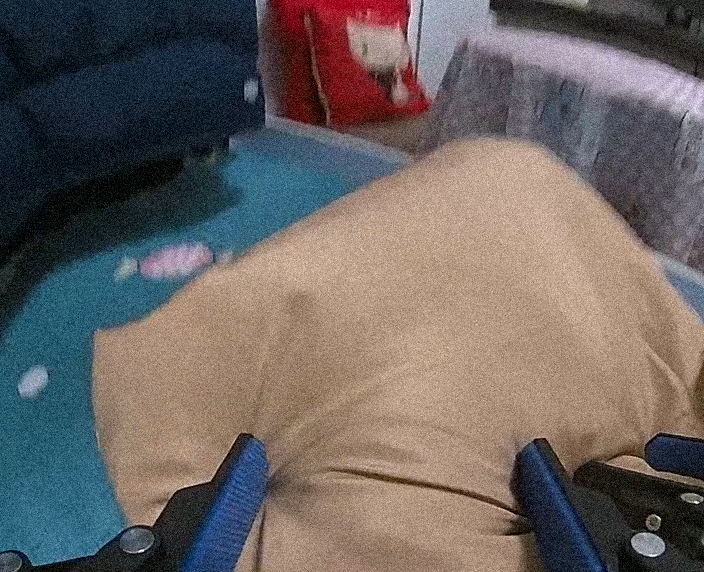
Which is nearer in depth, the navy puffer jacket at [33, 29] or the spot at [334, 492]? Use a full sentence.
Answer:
Of the navy puffer jacket at [33, 29] and the spot at [334, 492], the one in front from the camera's view is the spot at [334, 492].
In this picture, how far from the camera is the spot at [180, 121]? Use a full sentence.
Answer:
The picture puts the spot at [180, 121] at a depth of 52.8 cm.
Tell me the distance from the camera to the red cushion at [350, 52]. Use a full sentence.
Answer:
The range from the camera to the red cushion at [350, 52] is 95.9 cm.
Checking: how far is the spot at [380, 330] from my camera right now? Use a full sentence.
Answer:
The spot at [380, 330] appears at a camera distance of 12.8 cm.
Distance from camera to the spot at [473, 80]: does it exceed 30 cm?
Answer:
yep
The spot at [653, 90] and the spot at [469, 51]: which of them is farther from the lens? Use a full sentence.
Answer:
Between the spot at [653, 90] and the spot at [469, 51], the object deeper in the scene is the spot at [469, 51].
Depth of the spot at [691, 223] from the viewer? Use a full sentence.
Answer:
The spot at [691, 223] appears at a camera distance of 48.4 cm.
